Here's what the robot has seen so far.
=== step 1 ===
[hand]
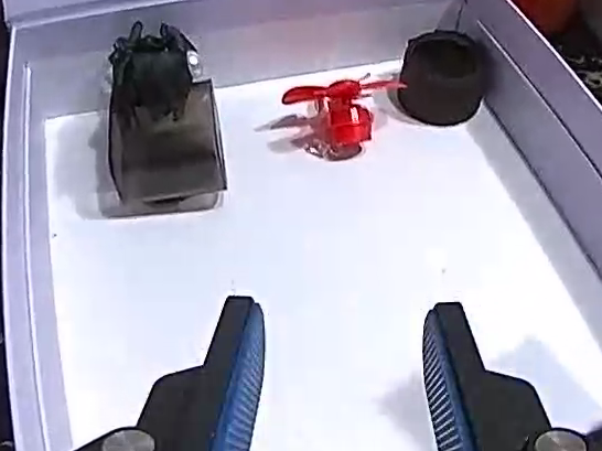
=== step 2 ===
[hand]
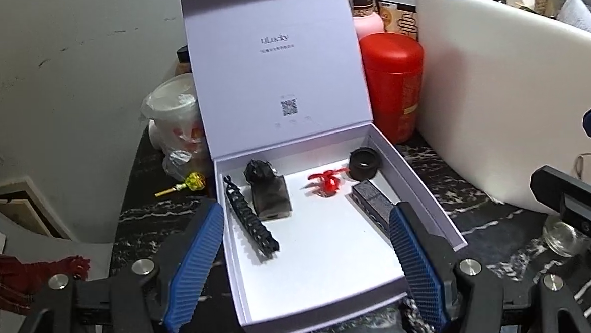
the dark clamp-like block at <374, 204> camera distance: 35 cm
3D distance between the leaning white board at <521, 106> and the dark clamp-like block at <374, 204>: 21 cm
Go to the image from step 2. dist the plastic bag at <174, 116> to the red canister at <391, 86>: 29 cm
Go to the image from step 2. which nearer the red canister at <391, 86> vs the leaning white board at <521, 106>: the leaning white board
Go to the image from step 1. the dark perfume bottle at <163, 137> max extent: 7 cm
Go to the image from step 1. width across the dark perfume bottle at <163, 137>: 4 cm
